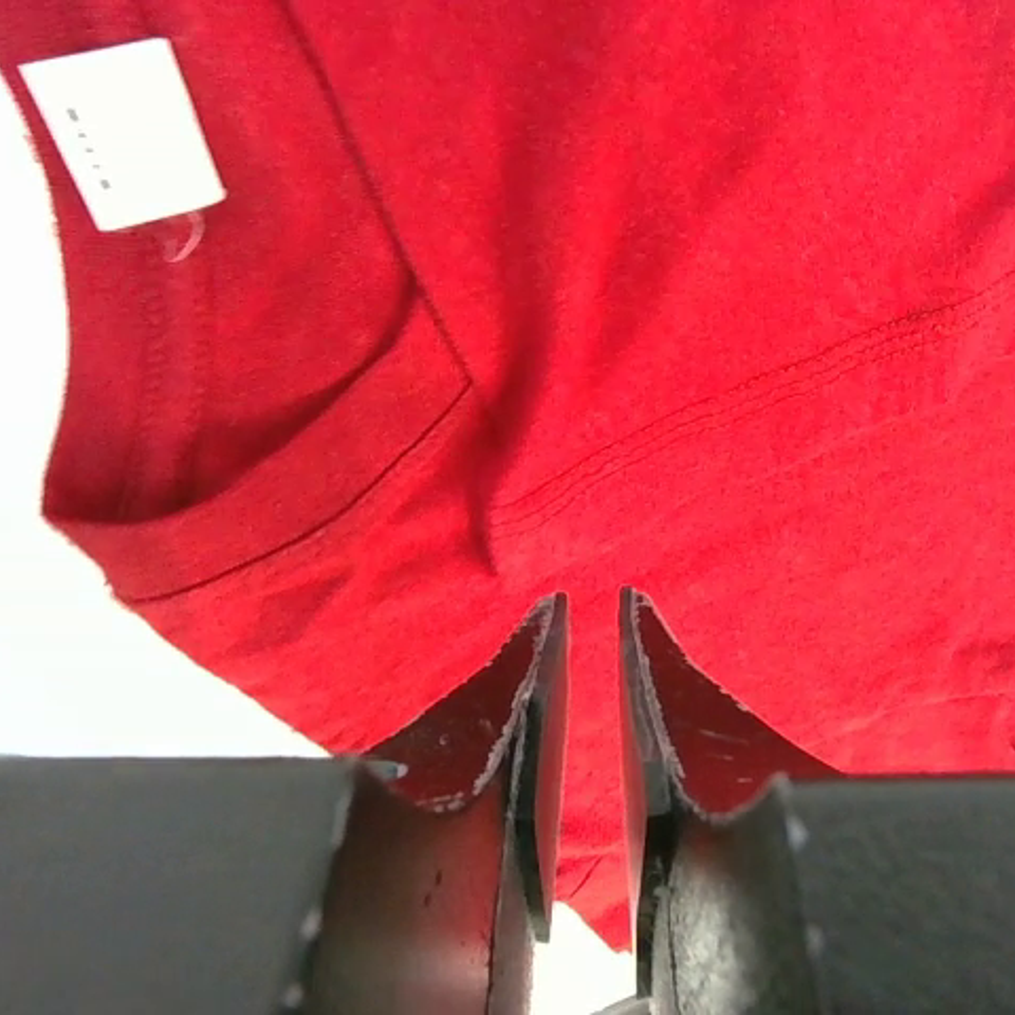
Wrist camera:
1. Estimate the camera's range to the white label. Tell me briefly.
The white label sits about 14 cm away.
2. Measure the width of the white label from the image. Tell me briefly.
Looks like 2 cm.
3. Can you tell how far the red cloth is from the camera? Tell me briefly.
Somewhere near 20 cm.
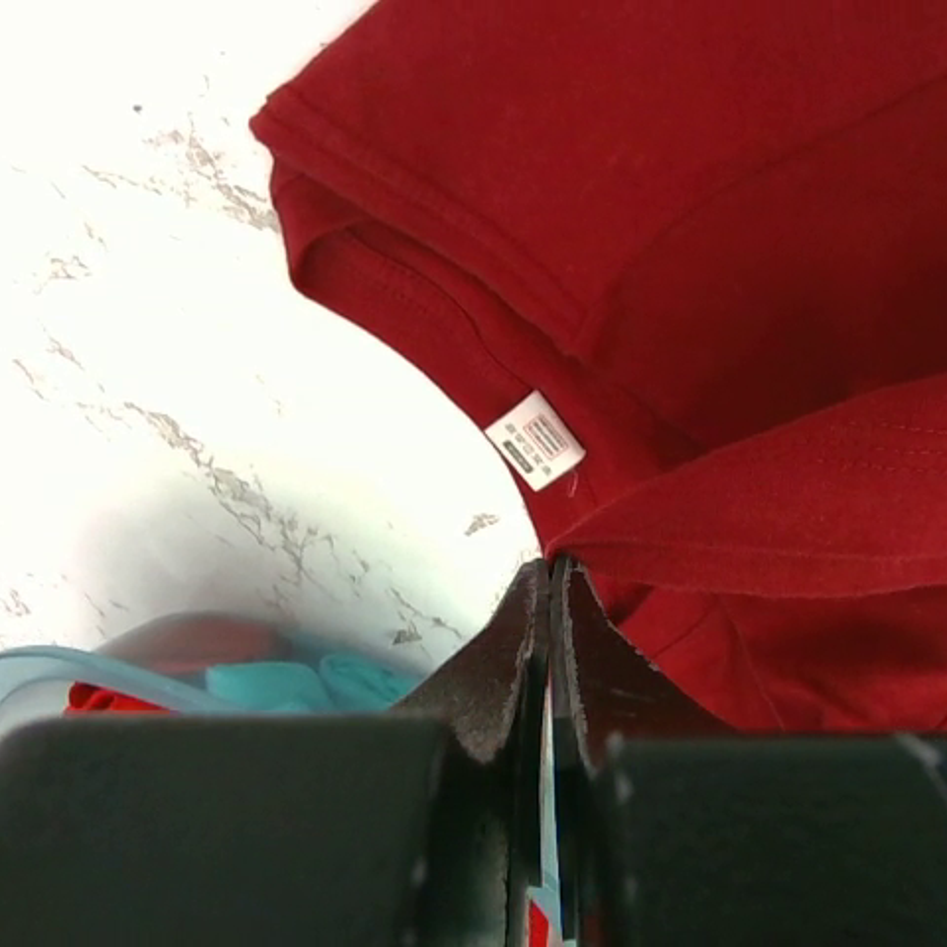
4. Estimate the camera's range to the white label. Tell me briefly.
The white label sits about 24 cm away.
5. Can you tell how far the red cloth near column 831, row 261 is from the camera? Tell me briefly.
Somewhere near 20 cm.
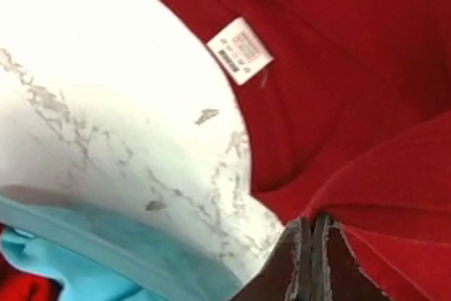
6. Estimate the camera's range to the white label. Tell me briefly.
The white label sits about 30 cm away.
